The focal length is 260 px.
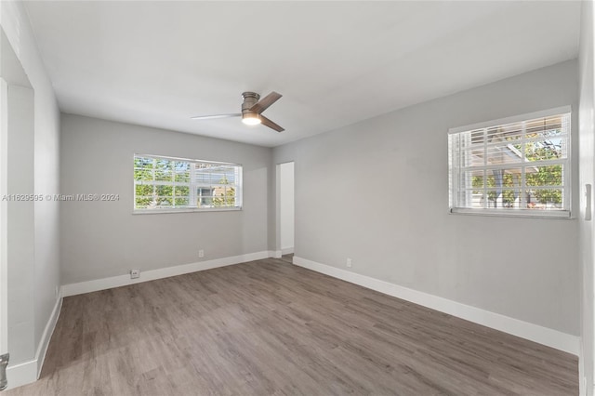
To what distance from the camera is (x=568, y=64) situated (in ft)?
7.26

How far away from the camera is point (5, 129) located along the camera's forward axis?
1.81 m

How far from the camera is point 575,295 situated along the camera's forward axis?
7.18 ft

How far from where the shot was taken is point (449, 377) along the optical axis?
1.91 metres

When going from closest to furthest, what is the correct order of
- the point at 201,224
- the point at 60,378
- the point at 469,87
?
the point at 60,378, the point at 469,87, the point at 201,224

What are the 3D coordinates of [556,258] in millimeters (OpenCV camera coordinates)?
(2281, 536, 2271)

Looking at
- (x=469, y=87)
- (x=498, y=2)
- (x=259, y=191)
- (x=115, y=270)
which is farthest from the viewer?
(x=259, y=191)

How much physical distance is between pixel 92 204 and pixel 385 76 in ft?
13.9

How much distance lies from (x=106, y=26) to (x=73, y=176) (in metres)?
2.72

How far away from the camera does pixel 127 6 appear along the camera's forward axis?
1605 millimetres

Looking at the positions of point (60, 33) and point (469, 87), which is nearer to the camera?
point (60, 33)

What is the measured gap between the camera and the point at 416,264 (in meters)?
3.25

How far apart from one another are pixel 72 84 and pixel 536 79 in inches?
179

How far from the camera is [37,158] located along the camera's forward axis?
203cm

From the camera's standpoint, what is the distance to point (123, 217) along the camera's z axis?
4.00 meters

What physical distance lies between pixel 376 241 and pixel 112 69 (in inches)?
143

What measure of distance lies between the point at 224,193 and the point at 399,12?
4.31 meters

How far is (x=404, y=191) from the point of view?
338 centimetres

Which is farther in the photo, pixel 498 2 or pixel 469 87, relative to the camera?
pixel 469 87

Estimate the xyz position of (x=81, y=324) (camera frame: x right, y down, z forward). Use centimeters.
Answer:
(-229, 134, 273)

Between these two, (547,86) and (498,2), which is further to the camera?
(547,86)

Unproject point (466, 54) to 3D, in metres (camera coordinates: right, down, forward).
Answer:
(1.40, -1.19, 2.14)

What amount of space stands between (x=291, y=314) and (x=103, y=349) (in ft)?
5.86
